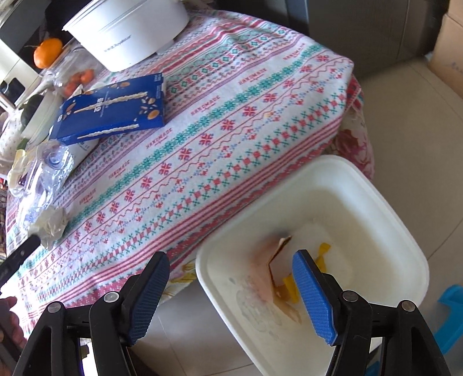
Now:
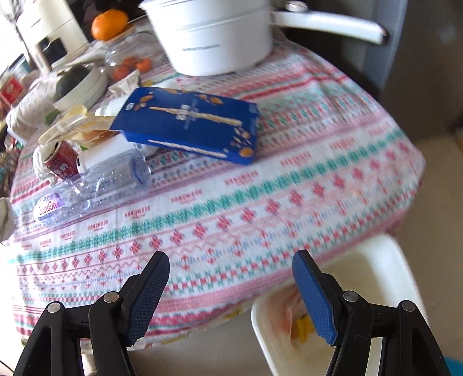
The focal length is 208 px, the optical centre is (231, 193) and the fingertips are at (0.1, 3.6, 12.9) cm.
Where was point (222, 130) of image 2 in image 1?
[131, 105]
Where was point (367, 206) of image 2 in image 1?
[279, 123]
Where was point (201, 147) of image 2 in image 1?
[117, 126]
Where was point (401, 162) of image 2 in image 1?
[319, 72]
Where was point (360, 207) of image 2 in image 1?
[272, 126]
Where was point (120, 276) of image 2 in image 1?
[80, 256]
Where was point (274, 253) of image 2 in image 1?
[187, 196]
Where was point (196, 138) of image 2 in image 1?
[112, 121]
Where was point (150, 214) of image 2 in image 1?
[95, 195]
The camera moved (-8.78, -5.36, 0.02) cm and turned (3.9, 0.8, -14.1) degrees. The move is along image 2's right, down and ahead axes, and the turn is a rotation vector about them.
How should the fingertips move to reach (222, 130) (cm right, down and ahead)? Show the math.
In image 1: (131, 105)
Lens distortion: too large to triangulate
Depth by eye ≈ 23.2 cm
Right of the camera ≈ -1.1 cm
Down from the camera ≈ -7.3 cm
Offset = (right, down, depth) - fingertips = (-1.1, -7.3, 23.2) - (0.1, 3.6, 12.9) = (-1.2, -10.9, 10.3) cm
Between the fingers? no
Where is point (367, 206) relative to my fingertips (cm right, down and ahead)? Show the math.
In image 1: (279, 123)
Lens distortion: too large to triangulate
Depth by eye ≈ 18.9 cm
Right of the camera ≈ 14.5 cm
Down from the camera ≈ 1.3 cm
Offset = (right, down, depth) - fingertips = (14.5, 1.3, 18.9) - (0.1, 3.6, 12.9) = (14.4, -2.3, 6.0) cm
Between the fingers? no
